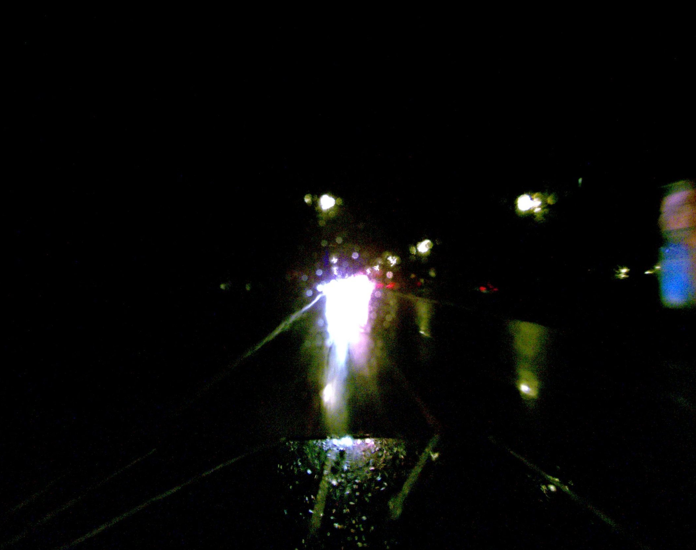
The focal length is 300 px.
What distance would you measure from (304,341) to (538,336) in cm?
691

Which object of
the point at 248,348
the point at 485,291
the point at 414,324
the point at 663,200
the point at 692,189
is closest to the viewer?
the point at 248,348

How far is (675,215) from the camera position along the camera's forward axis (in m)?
8.22

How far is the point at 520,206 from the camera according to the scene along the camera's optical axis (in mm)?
57762

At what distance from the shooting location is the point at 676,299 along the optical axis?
8141 mm

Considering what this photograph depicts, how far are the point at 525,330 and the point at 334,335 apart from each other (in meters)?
6.22

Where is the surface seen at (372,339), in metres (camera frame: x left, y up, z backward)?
(-0.69, -1.90, -8.71)

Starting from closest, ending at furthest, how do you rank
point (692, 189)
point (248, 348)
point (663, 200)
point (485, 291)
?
point (248, 348), point (692, 189), point (663, 200), point (485, 291)

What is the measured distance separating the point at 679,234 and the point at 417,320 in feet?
26.0

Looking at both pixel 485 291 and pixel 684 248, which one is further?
pixel 485 291

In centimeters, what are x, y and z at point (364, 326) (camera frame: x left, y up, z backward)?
(-61, -201, -1159)

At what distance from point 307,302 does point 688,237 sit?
61.2 feet

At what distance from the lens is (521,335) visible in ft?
30.4

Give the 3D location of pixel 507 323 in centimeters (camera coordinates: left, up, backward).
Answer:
(-598, -185, -1146)

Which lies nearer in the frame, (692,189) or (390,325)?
(692,189)

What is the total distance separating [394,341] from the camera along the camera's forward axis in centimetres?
859

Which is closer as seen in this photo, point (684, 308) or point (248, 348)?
point (248, 348)

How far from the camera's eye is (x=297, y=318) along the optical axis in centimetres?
1402

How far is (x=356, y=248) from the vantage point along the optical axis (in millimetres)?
42987

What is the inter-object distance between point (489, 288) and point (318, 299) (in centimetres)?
2241

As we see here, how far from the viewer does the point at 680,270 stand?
8044 millimetres

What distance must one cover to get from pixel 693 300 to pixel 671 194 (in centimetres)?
276

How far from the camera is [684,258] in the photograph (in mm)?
7987
